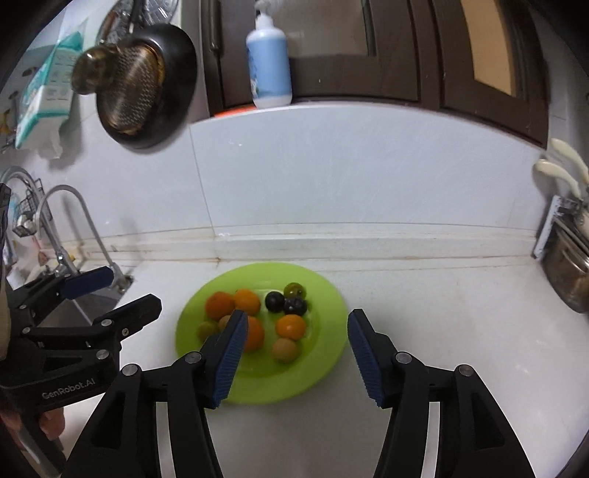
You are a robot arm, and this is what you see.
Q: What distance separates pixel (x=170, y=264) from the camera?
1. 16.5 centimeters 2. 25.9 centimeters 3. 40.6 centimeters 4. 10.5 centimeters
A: 3.
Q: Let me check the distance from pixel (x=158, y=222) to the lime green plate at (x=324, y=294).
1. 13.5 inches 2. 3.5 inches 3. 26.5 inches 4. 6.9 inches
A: 1.
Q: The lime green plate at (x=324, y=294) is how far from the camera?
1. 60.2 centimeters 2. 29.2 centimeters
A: 2.
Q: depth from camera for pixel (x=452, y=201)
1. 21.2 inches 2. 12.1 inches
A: 2.
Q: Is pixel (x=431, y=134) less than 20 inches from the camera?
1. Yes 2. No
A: 1.
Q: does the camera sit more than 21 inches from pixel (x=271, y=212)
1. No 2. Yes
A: 1.
